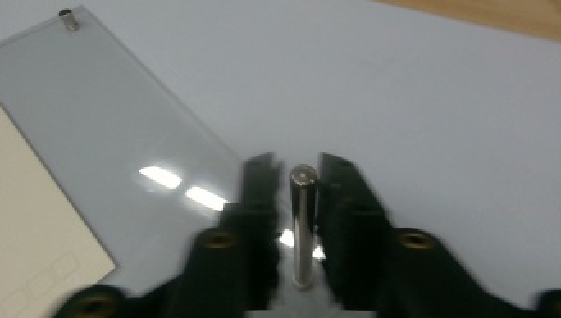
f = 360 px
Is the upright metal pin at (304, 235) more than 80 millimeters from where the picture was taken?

yes

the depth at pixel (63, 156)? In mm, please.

Roughly 170 millimeters from the viewpoint.

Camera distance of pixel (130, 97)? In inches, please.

7.6 inches.

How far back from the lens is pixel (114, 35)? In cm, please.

22.7 centimeters from the camera.

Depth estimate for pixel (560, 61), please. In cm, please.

Approximately 20.5 centimeters.

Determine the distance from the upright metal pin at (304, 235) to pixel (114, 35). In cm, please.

I'd say 20.1 centimeters.

